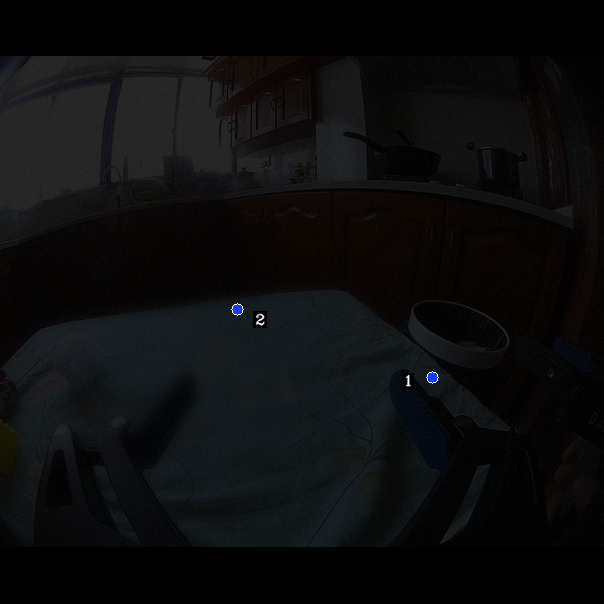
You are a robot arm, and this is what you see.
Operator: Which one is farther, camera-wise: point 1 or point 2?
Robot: point 2
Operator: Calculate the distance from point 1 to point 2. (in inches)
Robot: 14.8
